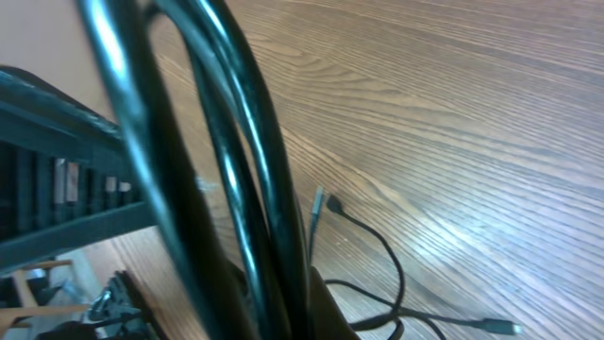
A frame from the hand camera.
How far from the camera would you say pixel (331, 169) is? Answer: It's 0.422 meters away.
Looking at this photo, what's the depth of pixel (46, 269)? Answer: I'd estimate 2.190 meters.
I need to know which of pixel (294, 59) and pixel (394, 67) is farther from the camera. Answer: Pixel (294, 59) is the farther one.
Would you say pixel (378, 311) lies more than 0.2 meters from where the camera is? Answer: yes
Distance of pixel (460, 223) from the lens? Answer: 0.335 meters from the camera.
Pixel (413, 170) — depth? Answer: Depth: 0.373 meters.
